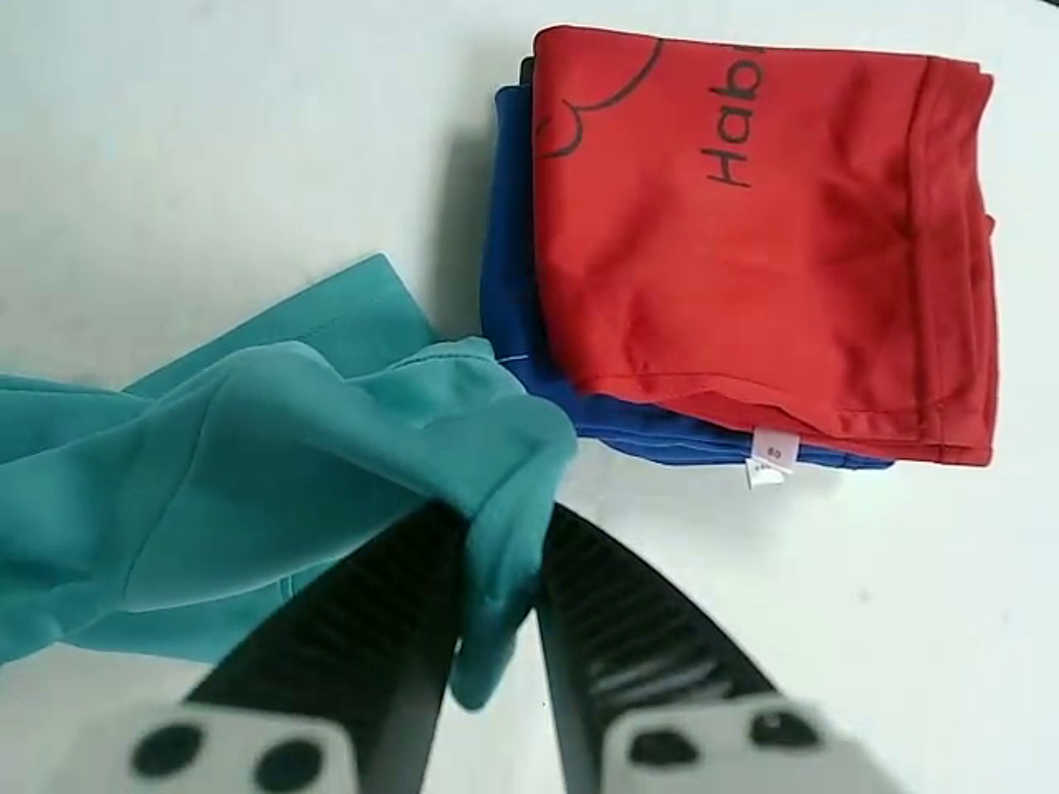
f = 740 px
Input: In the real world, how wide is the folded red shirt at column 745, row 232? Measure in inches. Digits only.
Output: 6
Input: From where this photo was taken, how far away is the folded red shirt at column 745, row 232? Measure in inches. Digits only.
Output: 10
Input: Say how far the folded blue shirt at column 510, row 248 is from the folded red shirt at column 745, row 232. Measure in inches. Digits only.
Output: 3
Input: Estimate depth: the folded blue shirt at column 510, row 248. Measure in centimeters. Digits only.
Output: 26
